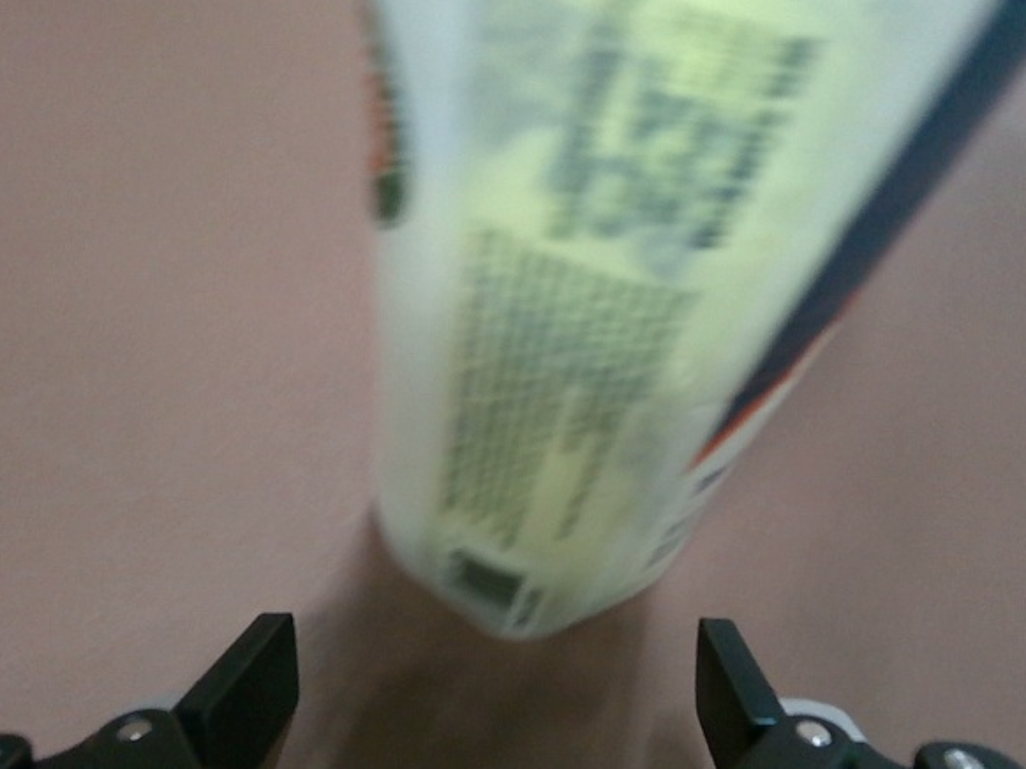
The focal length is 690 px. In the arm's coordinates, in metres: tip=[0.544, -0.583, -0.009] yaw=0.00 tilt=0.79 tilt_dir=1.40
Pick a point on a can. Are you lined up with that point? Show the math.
Can: pixel (568, 358)
Going straight down, the gripper lands at: (495, 657)
Gap right in the picture ≈ -0.001 m
Gap up in the picture ≈ 0.005 m
Picture right, in the arm's axes = (cos(yaw), sin(yaw)) = (cos(0.00), sin(0.00)) = (1.000, 0.000)
Picture up, in the arm's axes = (-sin(yaw), cos(yaw)) = (0.000, 1.000)
Move = gap right × picture right + gap up × picture up = -0.001 × (1.000, 0.000) + 0.005 × (0.000, 1.000) = (-0.001, 0.005) m
Goal = tip + move = (0.544, -0.583) + (-0.001, 0.005) = (0.543, -0.578) m
Distance to move = √((-0.001)² + 0.005²) = 0.005 m
Lined up (within 0.02 m)? 0.005 < 0.02, so yes
